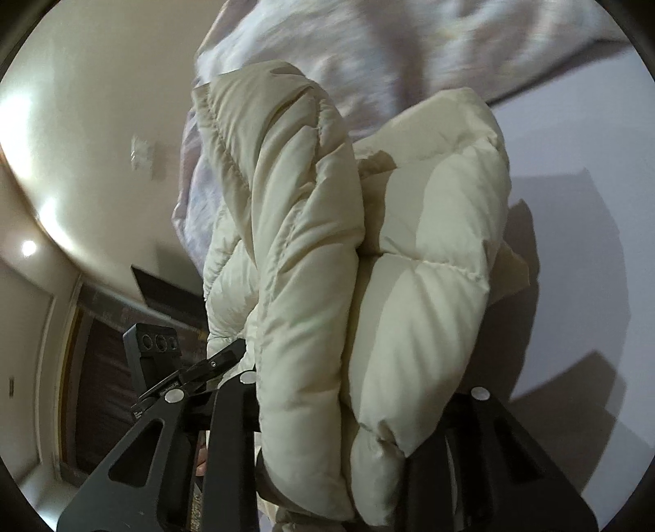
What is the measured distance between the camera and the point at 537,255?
10.7cm

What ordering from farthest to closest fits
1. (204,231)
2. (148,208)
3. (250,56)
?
(148,208), (204,231), (250,56)

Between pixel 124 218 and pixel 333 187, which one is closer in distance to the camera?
pixel 333 187

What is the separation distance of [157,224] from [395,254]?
104.5 centimetres

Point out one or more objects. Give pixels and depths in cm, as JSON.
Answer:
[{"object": "switch plate", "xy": [141, 153], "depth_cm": 53.0}, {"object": "jacket", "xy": [310, 245], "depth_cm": 6.5}]

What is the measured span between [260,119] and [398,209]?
0.055 metres

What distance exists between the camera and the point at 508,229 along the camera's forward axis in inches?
5.13

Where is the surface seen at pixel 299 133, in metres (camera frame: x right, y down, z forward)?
(-0.009, -0.042, 0.072)

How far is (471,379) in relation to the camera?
12.0cm

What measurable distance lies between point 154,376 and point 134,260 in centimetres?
131.8

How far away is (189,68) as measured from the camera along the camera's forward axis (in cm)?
33.1

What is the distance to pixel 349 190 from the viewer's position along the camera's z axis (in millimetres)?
72

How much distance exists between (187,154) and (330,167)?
54.5cm

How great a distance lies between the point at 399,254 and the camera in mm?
70

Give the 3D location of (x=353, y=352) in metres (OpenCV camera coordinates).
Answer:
(0.007, 0.023, 0.064)

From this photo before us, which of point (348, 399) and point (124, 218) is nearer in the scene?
point (348, 399)

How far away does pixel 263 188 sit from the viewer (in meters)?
0.076

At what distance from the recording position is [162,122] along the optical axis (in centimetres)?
44.5
